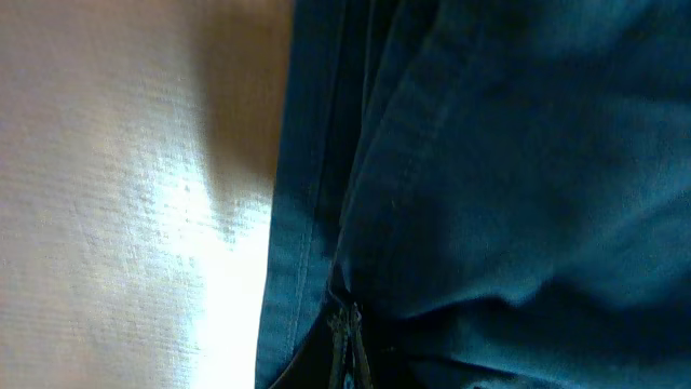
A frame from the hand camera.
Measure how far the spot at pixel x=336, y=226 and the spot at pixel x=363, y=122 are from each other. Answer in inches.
approx. 1.3 inches
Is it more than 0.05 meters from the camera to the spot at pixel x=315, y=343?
yes
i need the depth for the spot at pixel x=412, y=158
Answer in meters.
approx. 0.107 meters
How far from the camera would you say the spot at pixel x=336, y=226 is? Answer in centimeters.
approx. 11.1 centimeters
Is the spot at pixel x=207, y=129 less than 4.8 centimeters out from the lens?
no
